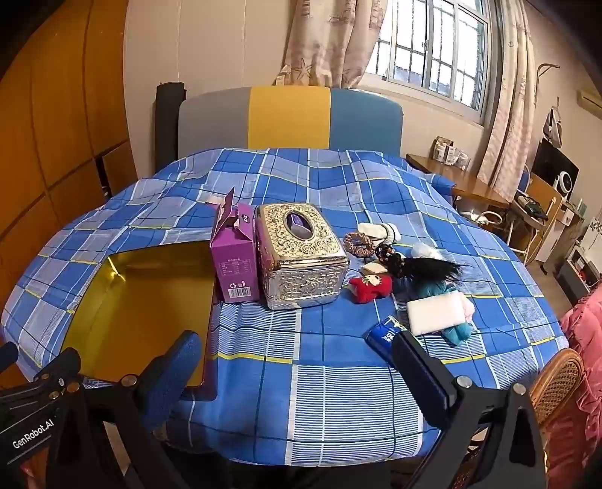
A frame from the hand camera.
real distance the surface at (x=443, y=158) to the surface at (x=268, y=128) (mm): 1132
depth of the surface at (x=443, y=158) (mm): 1186
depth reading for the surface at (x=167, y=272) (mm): 415
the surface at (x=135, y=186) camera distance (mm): 721
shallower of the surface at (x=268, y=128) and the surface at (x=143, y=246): surface at (x=143, y=246)
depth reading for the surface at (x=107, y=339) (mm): 286
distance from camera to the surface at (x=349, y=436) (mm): 218
